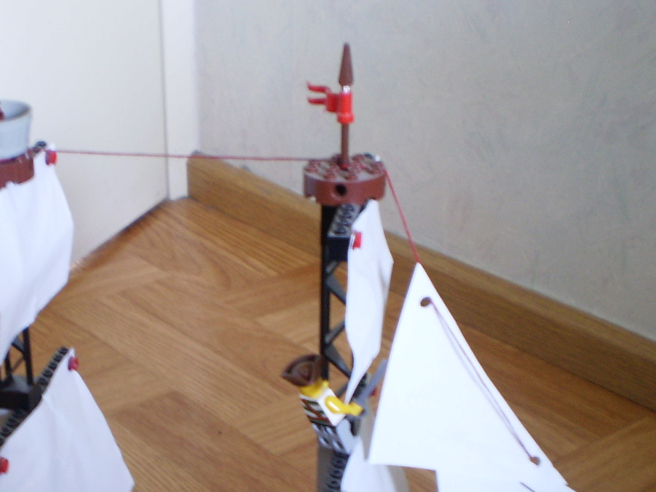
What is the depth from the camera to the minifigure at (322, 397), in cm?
49.4
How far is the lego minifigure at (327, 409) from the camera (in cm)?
49.4
